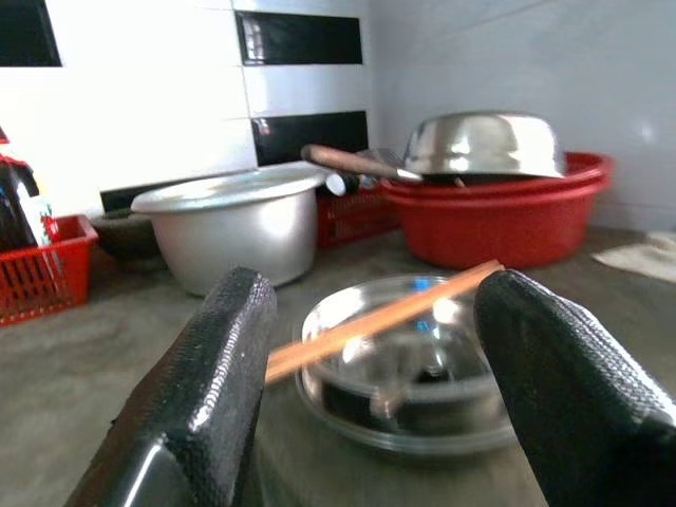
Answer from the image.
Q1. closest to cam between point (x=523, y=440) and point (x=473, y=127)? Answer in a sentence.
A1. Point (x=523, y=440) is the nearer one.

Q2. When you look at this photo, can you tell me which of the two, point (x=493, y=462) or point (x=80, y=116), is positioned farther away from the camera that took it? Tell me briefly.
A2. Looks like point (x=80, y=116).

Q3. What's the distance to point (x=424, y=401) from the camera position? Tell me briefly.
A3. Roughly 21.5 cm.

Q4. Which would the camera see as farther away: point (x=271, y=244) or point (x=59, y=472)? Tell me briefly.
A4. Point (x=271, y=244).

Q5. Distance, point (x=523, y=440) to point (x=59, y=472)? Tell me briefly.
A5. Straight line: 28.2 cm.

